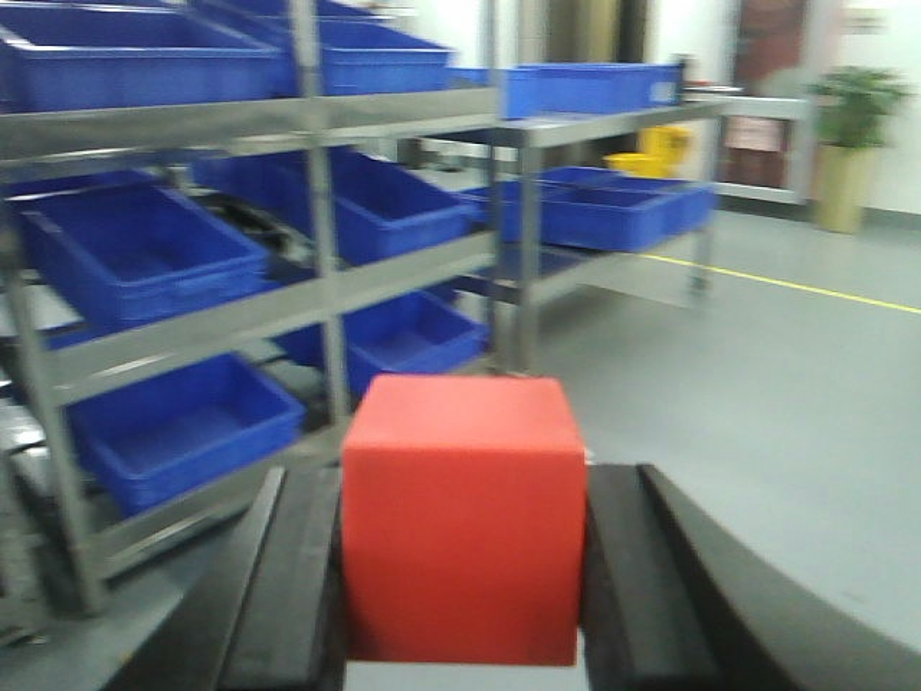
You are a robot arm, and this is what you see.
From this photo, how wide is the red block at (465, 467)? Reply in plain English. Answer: 32 millimeters or so.
